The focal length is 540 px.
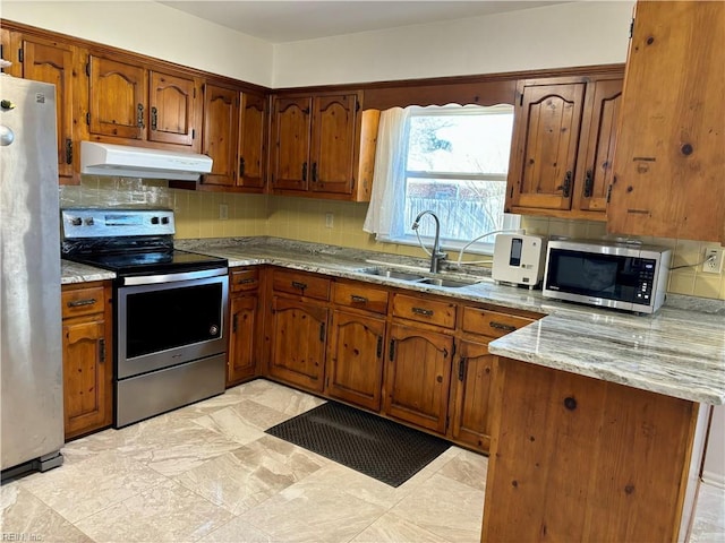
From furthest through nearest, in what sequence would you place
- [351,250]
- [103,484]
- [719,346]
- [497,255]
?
[351,250] > [497,255] > [103,484] > [719,346]

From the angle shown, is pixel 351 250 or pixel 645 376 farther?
pixel 351 250

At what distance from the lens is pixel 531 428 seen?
1.78 m

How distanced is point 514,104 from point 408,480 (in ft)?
6.85

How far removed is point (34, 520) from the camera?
2.13 m

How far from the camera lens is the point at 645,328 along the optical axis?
2.28 meters

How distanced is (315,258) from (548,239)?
1.60m

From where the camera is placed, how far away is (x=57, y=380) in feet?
8.18

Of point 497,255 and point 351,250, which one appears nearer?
point 497,255

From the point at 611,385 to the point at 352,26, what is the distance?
2814 mm

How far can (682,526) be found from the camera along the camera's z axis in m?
1.70

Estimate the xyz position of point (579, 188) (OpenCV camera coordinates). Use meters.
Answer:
(1.13, -0.43, 2.80)

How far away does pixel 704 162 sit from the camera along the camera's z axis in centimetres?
158

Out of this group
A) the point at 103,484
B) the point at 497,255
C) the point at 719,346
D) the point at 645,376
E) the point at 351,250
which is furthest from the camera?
the point at 351,250

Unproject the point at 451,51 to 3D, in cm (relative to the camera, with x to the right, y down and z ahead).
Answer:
(54, -133, 327)

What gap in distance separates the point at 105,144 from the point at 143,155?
21 centimetres

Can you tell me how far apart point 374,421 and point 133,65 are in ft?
8.35

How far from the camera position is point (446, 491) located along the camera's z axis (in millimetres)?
2547

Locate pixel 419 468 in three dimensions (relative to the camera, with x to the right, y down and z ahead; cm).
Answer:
(29, 101, 274)

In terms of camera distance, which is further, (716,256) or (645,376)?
(716,256)

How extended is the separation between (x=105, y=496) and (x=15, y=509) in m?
0.33

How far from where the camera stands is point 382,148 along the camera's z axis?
3.73 meters

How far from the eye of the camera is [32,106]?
7.33 ft
